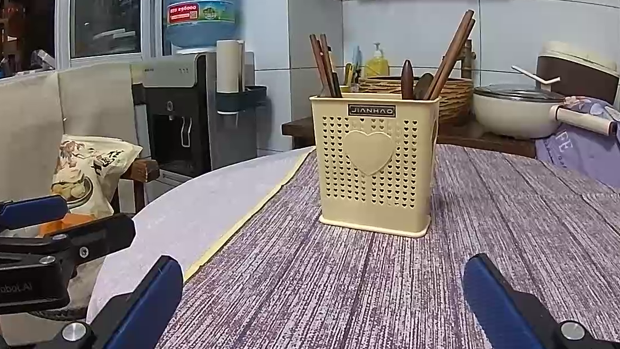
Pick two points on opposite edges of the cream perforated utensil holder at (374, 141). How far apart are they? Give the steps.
Real size ≈ 13.4 cm
Edges: (317, 158), (433, 167)
Size in the image = √((433 − 317)² + (167 − 158)²) = 116 px
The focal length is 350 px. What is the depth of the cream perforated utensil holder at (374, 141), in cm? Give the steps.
Depth = focal length × real size / size in the image = 350 × 13.4 / 116 = 40.4 cm
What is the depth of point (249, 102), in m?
1.12
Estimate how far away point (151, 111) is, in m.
1.18
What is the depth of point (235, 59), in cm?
104.3
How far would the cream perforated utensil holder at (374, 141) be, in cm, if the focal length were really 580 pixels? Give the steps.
Depth = focal length × real size / size in the image = 580 × 13.4 / 116 = 67.0 cm
